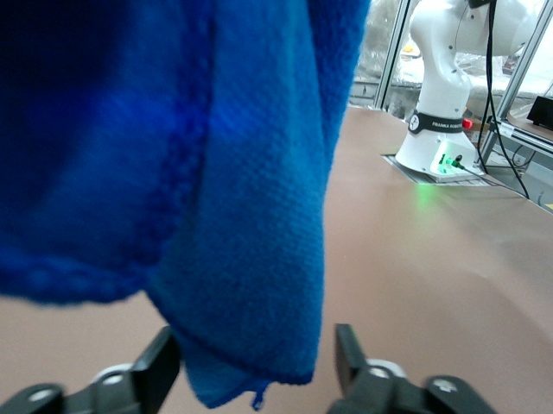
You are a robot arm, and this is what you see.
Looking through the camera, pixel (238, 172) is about 6.8 centimetres away.
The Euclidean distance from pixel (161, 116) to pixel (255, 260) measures 3.6 centimetres.
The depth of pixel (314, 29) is 6.9 centimetres.
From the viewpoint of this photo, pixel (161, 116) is 6.3 centimetres away.
